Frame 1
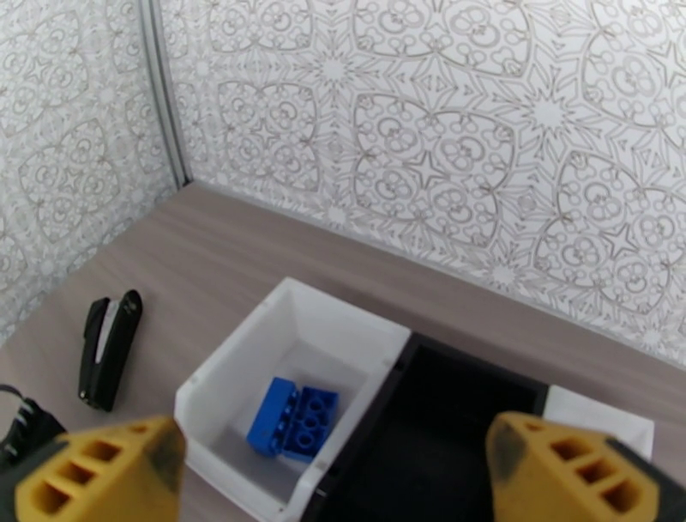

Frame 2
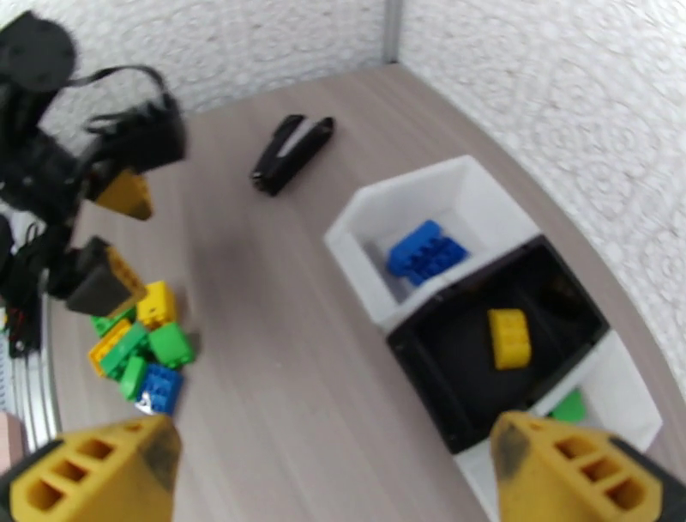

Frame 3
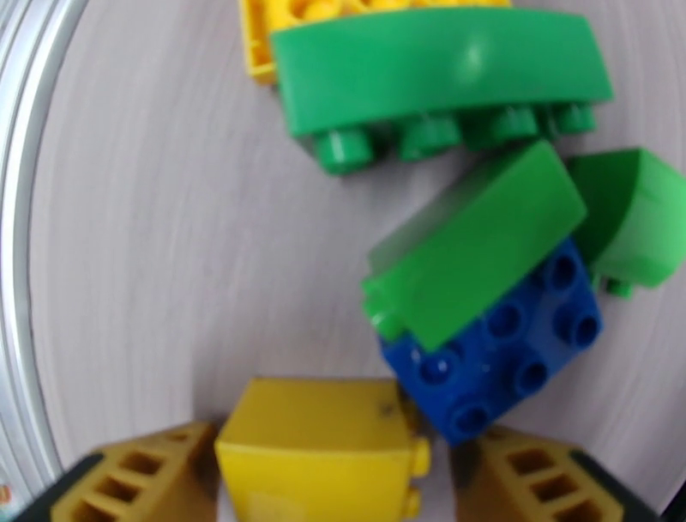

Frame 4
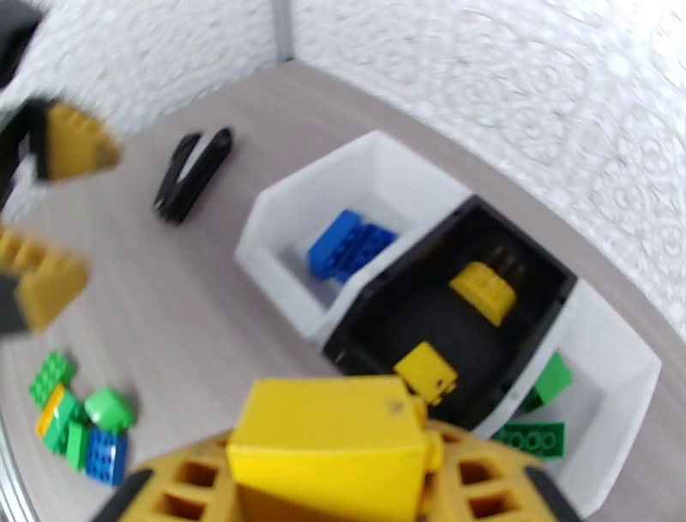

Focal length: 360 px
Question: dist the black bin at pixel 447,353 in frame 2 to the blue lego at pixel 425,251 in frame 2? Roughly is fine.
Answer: 0.10 m

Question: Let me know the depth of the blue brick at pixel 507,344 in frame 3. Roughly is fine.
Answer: 0.07 m

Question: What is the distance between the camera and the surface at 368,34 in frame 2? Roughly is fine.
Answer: 0.65 m

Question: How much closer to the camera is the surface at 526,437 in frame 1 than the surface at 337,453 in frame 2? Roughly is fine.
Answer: 0.21 m

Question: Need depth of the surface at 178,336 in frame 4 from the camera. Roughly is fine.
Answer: 0.30 m

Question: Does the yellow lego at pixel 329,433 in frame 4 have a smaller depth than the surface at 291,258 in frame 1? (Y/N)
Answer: Y

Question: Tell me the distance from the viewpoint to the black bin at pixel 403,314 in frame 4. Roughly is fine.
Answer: 0.31 m

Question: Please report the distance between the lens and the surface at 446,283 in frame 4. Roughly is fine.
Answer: 0.33 m

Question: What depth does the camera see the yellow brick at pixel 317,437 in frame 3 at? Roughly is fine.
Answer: 0.07 m

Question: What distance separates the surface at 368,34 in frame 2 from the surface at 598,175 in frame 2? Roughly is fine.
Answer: 0.54 m

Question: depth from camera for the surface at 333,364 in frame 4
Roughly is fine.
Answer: 0.26 m

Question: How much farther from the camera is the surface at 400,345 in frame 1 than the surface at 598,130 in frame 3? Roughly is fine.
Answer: 0.19 m

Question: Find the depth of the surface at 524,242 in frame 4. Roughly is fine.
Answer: 0.27 m

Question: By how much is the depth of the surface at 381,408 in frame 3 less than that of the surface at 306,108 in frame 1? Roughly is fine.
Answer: 0.35 m

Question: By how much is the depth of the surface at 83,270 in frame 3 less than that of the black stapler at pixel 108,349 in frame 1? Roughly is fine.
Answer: 0.22 m

